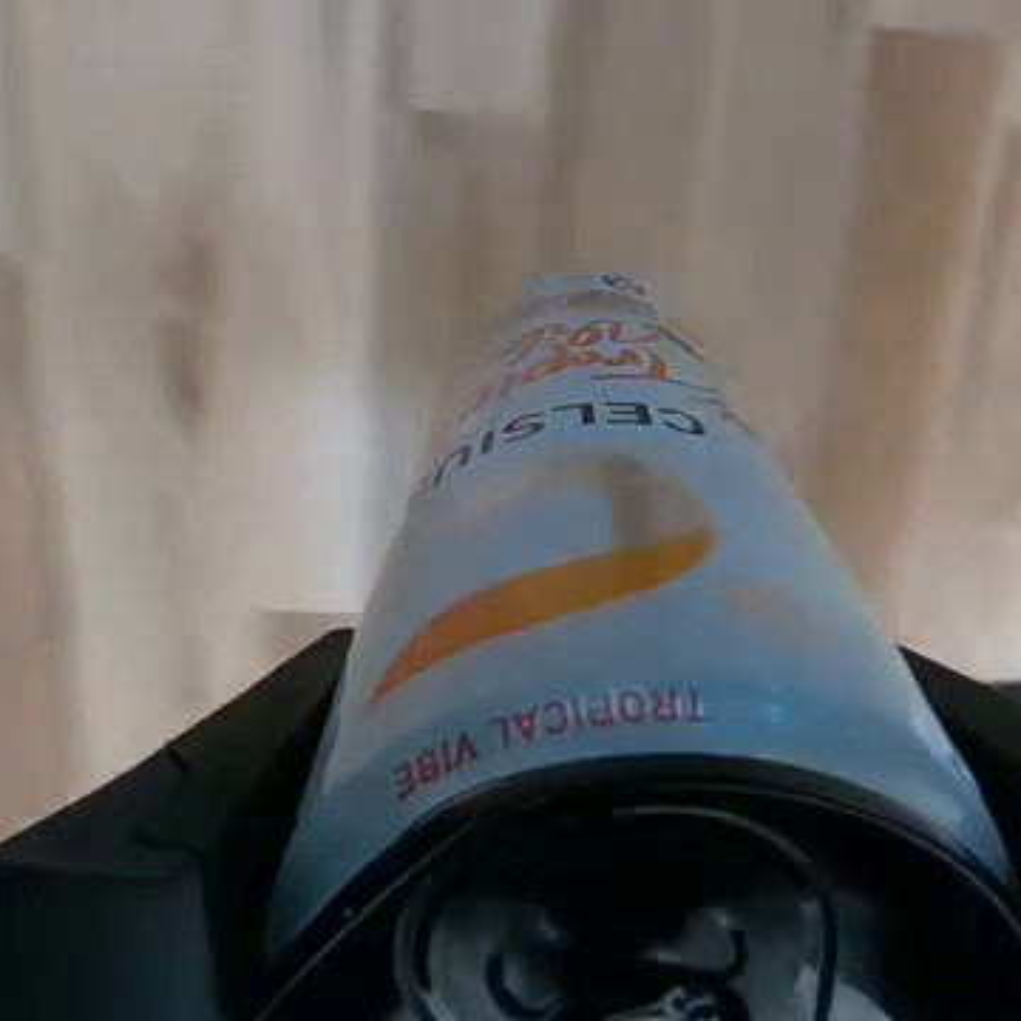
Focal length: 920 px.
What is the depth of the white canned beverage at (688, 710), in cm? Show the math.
Real size ≈ 5.7 cm
Edge pixels: (376, 591), (993, 827)
Size in the image = √((993 − 376)² + (827 − 591)²) = 661 px
Distance from the camera = focal length × real size / size in the image = 920 × 5.7 / 661 = 7.9 cm
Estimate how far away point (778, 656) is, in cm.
7.1
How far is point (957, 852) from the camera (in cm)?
6.4
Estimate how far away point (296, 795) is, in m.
0.076
